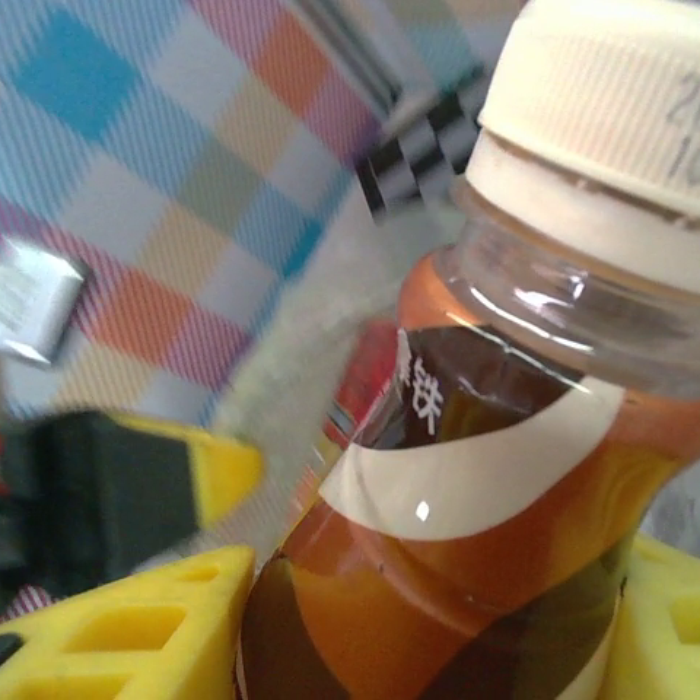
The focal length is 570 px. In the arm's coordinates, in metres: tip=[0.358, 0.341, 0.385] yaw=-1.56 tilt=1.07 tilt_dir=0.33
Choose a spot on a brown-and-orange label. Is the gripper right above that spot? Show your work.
Brown-and-orange label: at (480, 498)
Spot straight below the gripper: (409, 568)
Error right in the image ≈ 0.025 m
Error up in the image ≈ 0.002 m
Image right, in the arm's axes = (cos(yaw), sin(yaw)) = (cos(-1.56), sin(-1.56)) = (0.011, -1.000)
Image up, in the arm's axes = (-sin(yaw), cos(yaw)) = (1.000, 0.011)
Move = error right * image right + error up * image up = 0.025 * (0.011, -1.000) + 0.002 * (1.000, 0.011) = (0.002, -0.025) m
New position = tip + move = (0.358, 0.341) + (0.002, -0.025) = (0.360, 0.316) m
Distance to move = sqrt(0.002^2 + (-0.025)^2) = 0.025 m
Lined up (within 0.02 m)? 0.025 >= 0.02, so no
